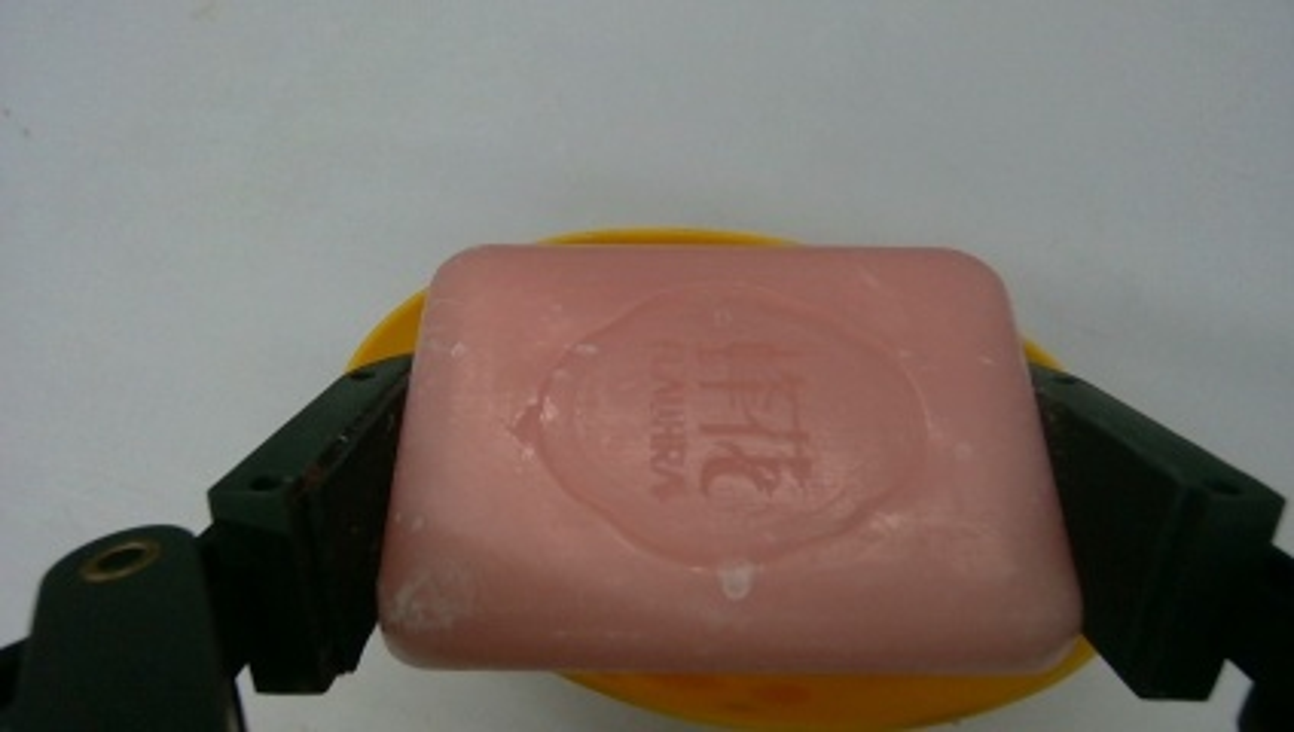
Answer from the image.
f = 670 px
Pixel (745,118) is 0.0 cm above the table.
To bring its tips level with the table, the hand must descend 5.2 cm.
